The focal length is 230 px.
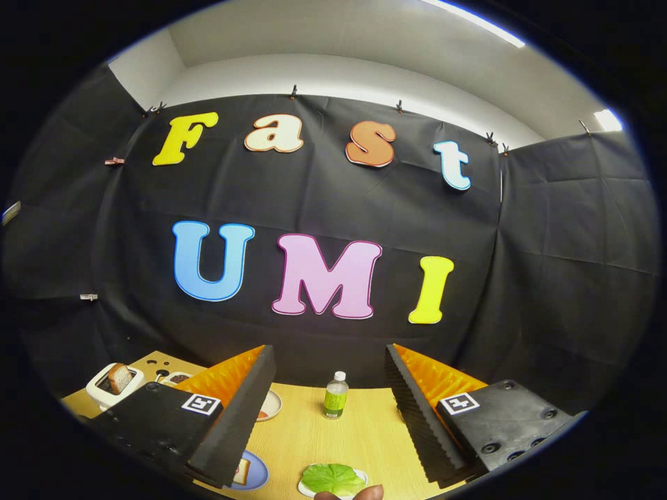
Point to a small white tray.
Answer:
(304,489)

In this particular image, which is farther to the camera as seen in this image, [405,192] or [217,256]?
[405,192]

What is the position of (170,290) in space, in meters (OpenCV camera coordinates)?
(-0.630, 0.172, 0.704)

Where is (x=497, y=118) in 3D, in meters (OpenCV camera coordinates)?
(1.085, -1.031, 0.956)

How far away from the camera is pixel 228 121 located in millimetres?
755

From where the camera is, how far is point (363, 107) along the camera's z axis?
2.641 feet

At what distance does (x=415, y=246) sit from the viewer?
2.583 feet

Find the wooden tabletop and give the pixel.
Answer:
(314, 438)

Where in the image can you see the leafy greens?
(333, 478)

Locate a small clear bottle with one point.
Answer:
[335,395]

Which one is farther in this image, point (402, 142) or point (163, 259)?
point (402, 142)

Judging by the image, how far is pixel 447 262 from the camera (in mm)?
799

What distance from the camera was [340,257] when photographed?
757 mm

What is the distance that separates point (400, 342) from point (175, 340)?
2.982ft

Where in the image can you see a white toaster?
(114, 385)

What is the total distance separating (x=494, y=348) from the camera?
72.4 cm

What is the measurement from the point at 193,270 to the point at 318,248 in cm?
46.7

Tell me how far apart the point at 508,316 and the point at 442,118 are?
44.79 inches

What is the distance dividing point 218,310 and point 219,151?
69.5cm

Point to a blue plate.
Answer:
[258,474]

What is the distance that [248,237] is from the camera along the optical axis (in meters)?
0.732

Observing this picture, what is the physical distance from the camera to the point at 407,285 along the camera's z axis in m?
0.776
